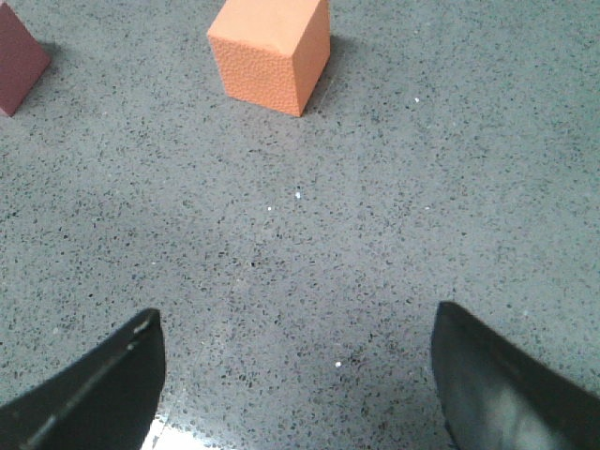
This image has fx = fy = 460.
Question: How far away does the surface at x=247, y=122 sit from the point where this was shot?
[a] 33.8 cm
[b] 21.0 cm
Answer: [a] 33.8 cm

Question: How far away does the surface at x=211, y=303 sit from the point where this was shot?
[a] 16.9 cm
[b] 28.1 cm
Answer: [b] 28.1 cm

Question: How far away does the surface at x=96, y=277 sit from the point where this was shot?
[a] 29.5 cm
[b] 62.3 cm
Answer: [a] 29.5 cm

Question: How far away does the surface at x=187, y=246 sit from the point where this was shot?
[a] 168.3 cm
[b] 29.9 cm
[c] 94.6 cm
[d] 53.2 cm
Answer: [b] 29.9 cm

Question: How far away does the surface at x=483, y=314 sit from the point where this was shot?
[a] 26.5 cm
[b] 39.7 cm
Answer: [a] 26.5 cm

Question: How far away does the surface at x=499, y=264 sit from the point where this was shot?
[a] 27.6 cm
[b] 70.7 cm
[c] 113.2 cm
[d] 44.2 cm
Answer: [a] 27.6 cm

